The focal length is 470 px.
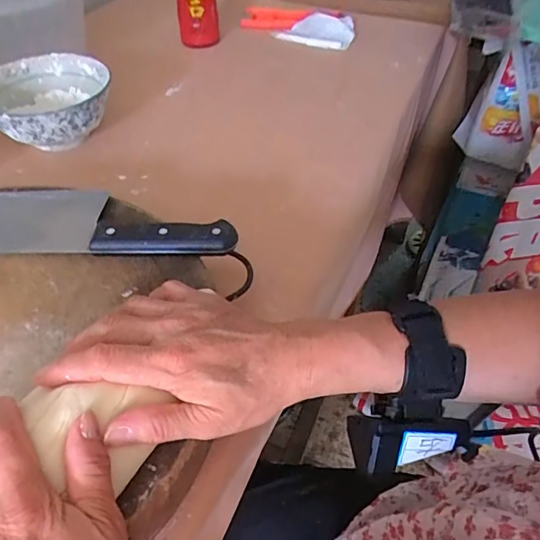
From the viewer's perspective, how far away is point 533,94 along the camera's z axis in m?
0.75

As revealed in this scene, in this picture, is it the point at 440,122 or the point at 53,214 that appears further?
the point at 440,122

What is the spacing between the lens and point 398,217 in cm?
106.3

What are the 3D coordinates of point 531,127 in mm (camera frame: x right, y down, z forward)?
(413, -222, 776)

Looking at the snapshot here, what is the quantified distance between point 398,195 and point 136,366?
835mm

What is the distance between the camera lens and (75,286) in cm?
34.6

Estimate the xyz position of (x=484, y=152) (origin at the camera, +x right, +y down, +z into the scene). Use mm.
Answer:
(364, -196, 827)

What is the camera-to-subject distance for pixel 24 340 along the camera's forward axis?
1.013 ft

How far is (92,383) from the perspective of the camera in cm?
24.1

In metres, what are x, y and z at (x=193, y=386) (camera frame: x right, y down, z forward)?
(-0.041, 0.063, 0.244)

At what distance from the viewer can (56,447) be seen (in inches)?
8.58

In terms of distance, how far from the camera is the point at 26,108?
579 mm

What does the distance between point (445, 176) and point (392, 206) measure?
123 mm

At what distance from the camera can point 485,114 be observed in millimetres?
791

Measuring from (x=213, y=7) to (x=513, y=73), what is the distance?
0.46 m

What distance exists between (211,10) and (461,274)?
70.0cm

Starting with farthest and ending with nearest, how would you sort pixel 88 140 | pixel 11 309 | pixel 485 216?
1. pixel 485 216
2. pixel 88 140
3. pixel 11 309

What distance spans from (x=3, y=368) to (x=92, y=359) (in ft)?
0.32

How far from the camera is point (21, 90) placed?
0.57m

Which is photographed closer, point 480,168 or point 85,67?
point 85,67

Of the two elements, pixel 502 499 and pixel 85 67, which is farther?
pixel 85 67

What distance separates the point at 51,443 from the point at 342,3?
92.2cm

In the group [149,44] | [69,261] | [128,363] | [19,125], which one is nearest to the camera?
[128,363]
